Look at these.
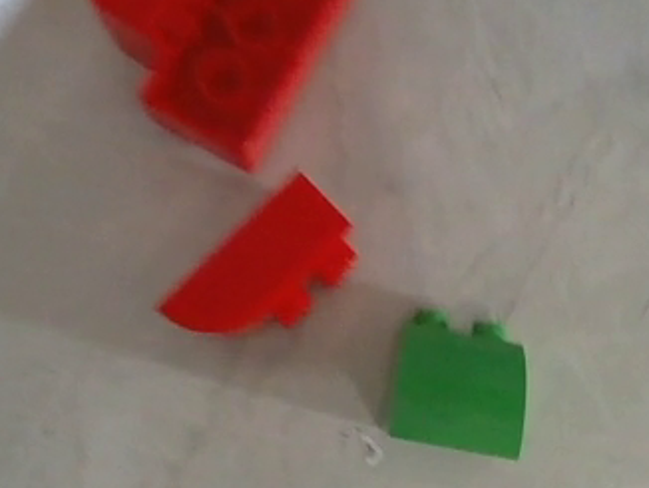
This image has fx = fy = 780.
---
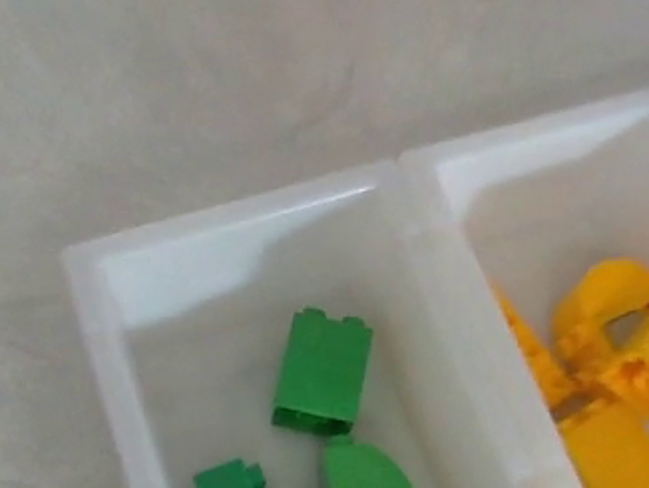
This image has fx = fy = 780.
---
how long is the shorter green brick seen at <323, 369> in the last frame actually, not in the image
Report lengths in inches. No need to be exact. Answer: The span of the shorter green brick seen at <323, 369> in the last frame along its longest direction is 2 inches.
